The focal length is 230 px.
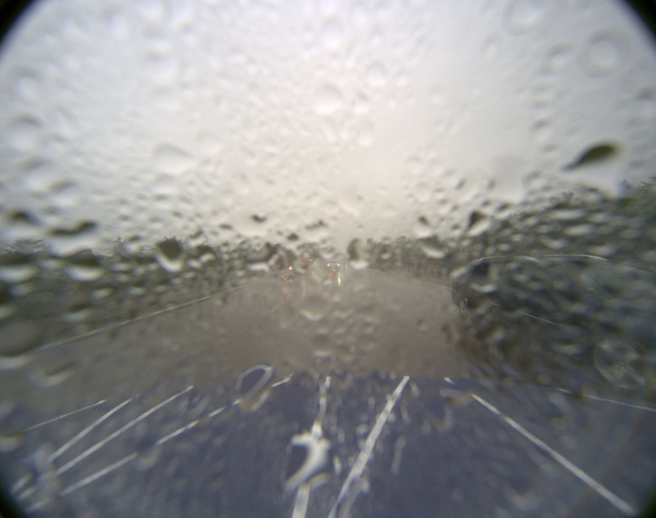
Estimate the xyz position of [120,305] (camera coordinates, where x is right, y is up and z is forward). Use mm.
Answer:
(-9157, -1936, 10083)

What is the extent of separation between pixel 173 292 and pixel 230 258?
21418mm

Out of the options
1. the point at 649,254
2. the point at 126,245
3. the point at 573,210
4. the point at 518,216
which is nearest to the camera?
the point at 649,254

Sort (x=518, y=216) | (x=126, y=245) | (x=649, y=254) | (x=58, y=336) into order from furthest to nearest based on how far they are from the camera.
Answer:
(x=126, y=245) > (x=518, y=216) > (x=649, y=254) > (x=58, y=336)

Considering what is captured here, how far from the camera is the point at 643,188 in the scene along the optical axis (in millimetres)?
21290

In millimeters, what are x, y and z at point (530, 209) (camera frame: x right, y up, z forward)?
(29074, 7500, 33368)

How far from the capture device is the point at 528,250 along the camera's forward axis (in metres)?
32.9

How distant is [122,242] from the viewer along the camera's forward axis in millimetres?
72627

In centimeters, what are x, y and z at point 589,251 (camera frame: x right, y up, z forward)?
(2824, 112, 2499)

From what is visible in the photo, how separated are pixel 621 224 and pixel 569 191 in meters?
6.48

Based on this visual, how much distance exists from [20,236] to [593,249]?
6857 cm

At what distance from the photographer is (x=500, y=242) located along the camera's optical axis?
3823cm

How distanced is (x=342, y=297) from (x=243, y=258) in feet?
98.1

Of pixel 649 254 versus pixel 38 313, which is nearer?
pixel 38 313

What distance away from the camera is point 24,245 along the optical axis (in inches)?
1170

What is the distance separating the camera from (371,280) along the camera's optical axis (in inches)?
652

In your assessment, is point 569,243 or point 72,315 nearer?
point 72,315

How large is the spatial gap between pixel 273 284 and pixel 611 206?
123 ft

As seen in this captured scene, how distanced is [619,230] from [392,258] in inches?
896

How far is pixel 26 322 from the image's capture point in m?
7.07

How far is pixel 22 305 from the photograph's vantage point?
7.18 m

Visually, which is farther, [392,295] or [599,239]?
[599,239]

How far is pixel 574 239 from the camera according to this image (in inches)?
1038
